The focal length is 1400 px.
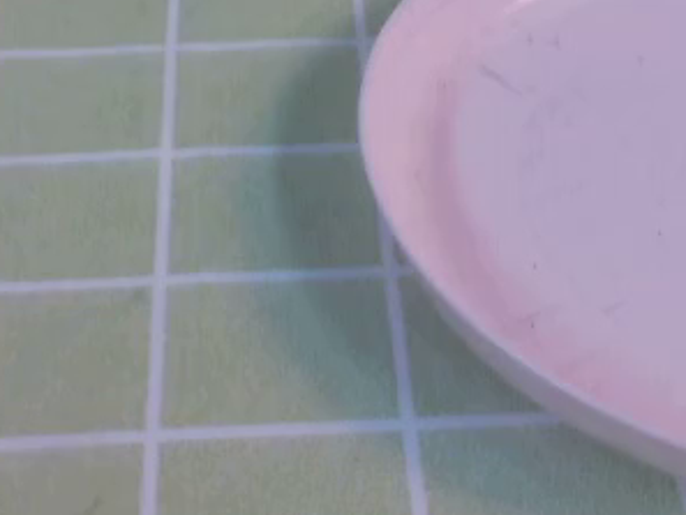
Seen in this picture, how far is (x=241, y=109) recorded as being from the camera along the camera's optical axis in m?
0.337

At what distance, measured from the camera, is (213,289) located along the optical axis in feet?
0.970

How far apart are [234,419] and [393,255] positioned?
2.16 inches

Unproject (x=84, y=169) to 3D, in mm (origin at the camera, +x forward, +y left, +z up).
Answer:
(321, 60, 20)

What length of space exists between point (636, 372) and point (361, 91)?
0.088 metres

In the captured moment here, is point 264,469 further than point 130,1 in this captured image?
No

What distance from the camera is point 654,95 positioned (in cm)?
33.5

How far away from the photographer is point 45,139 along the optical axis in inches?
12.95

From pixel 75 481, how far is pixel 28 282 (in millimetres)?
53

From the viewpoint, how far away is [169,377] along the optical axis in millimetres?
279

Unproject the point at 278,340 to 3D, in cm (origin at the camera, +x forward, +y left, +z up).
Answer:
(28.5, 1.3, -1.7)

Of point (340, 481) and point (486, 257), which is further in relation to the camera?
point (486, 257)

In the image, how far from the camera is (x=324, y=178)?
320 millimetres

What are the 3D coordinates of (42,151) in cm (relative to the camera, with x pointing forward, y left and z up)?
(32.6, 7.0, 2.5)

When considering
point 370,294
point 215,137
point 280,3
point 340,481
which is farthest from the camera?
point 280,3

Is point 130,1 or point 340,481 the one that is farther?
point 130,1

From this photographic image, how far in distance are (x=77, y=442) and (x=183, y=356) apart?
0.028 m

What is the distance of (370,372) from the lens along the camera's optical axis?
28.0 centimetres

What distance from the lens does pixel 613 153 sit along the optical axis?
32.1cm

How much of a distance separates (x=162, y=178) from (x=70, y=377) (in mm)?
59

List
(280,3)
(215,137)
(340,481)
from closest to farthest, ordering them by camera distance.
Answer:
(340,481)
(215,137)
(280,3)

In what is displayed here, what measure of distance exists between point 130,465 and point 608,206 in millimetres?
119

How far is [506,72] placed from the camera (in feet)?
1.118
